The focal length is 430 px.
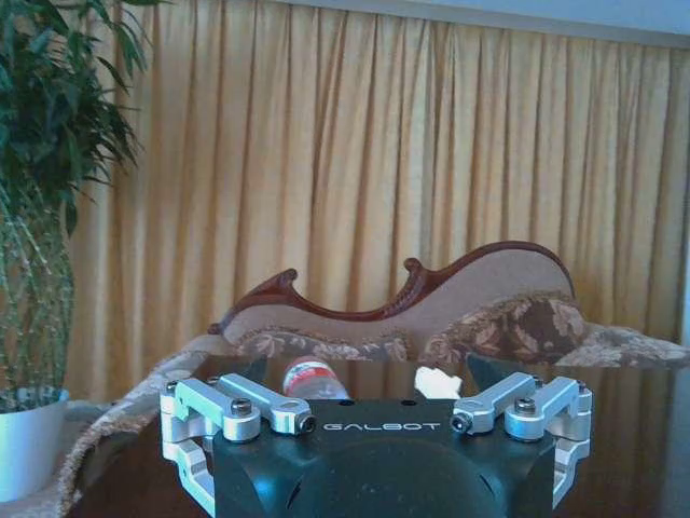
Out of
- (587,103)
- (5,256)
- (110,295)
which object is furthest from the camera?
(587,103)

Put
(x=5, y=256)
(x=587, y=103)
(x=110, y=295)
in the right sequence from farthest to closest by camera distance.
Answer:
(x=587, y=103) → (x=110, y=295) → (x=5, y=256)

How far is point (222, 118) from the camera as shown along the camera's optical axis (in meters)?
2.366

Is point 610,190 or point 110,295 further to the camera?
point 610,190

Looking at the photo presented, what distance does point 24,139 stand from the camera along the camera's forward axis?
5.087 ft

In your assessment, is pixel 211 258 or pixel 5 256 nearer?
pixel 5 256

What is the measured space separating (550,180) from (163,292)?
2394 mm

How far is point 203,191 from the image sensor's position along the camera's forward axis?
7.777 ft

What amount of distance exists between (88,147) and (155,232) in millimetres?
615

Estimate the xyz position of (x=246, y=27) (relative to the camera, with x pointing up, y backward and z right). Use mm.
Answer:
(1323, -2360, -569)

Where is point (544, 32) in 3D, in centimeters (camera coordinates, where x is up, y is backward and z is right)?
(141.6, -258.4, 120.5)

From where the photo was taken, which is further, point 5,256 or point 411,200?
point 411,200

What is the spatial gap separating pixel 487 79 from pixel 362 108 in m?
0.799

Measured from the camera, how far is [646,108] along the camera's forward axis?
268.6cm

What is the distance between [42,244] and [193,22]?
1469 millimetres

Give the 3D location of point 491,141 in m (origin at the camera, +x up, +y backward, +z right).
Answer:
(0.744, -2.576, 0.869)

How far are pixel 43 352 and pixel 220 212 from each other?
1.069 m

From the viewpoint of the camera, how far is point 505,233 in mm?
2595

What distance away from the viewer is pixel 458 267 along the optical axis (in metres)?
2.000

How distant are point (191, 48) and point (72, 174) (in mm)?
1153

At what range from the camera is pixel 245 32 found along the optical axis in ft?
7.746

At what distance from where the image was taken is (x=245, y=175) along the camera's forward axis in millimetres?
2401

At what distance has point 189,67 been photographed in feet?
7.648
